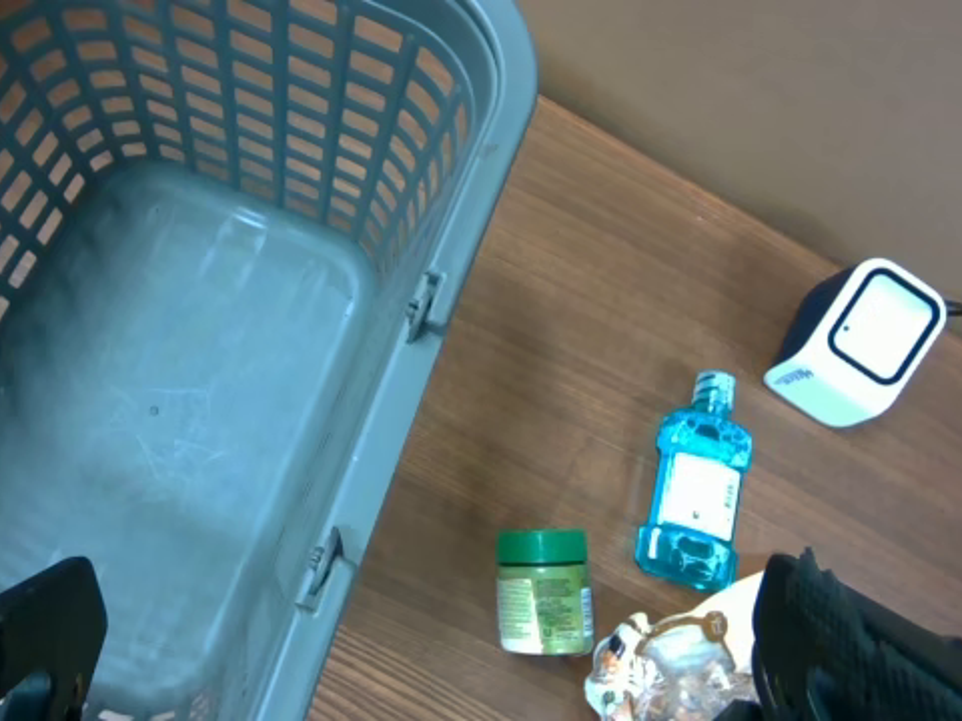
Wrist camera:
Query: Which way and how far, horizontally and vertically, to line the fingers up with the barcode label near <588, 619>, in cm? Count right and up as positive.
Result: 10.5, -28.2
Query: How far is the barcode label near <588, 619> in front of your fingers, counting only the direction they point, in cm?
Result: 25.0
